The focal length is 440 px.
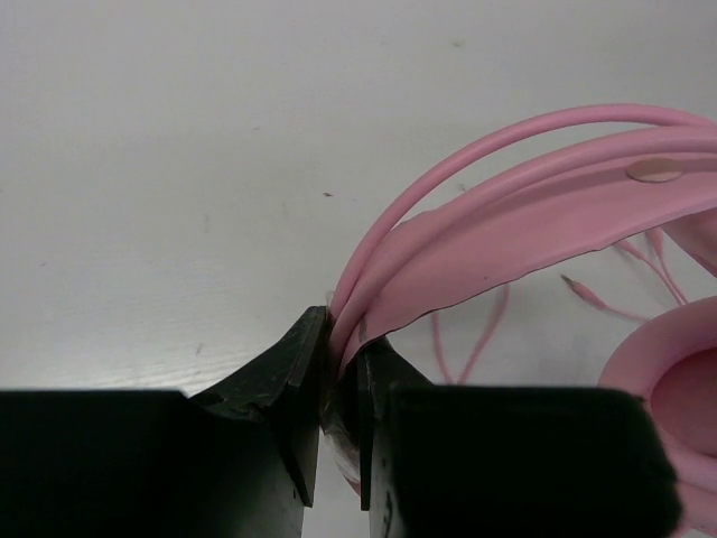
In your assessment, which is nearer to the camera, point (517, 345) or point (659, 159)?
point (659, 159)

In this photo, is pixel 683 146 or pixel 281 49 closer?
pixel 683 146

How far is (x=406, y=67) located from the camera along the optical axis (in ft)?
1.44

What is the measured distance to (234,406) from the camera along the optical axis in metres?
0.07

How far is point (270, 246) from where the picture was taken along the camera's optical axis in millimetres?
363

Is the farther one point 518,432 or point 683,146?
point 683,146

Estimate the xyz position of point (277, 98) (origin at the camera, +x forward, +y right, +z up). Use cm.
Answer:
(39.9, -7.4, 15.9)

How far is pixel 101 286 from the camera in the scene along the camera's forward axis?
327 mm

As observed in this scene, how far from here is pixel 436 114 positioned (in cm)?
43.3

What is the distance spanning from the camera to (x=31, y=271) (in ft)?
1.05

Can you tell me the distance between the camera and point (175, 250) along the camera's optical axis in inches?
13.60

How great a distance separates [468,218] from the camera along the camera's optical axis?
116mm

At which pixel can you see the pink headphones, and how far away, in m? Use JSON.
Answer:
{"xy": [527, 225], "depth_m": 0.110}

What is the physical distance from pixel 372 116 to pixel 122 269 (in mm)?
256

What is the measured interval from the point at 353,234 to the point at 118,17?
0.930 ft

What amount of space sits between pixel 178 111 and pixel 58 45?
0.366 ft

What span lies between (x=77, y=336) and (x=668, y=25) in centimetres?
72.4

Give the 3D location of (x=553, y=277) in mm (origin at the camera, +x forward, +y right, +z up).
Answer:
(415, 185, -4)
